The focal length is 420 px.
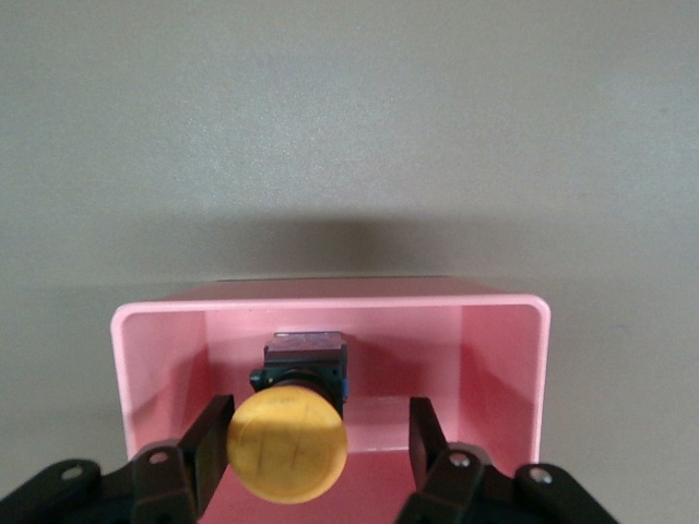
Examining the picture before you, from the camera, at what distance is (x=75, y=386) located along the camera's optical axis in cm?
20.9

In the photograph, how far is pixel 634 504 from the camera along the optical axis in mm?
238

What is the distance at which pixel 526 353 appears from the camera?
155mm

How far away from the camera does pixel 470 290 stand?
0.164 meters

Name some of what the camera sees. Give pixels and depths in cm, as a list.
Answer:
- pink box (496, 372): 18.0 cm

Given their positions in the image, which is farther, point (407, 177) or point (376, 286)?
point (407, 177)

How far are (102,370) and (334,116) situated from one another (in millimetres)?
169

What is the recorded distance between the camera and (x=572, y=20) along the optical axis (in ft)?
0.638

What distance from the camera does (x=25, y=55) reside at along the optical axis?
18.4cm

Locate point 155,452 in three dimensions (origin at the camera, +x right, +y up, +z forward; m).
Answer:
(-0.054, -0.052, 0.115)

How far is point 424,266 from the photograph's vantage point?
209mm

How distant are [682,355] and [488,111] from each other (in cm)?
16.8

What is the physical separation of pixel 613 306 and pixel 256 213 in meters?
0.188

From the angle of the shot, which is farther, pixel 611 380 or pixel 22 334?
pixel 611 380

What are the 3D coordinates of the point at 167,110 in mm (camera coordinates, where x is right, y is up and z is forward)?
(-84, 70, 191)

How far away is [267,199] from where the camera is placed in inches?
7.87

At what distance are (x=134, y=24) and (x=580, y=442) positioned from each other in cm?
30.5

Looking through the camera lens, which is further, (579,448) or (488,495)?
(579,448)
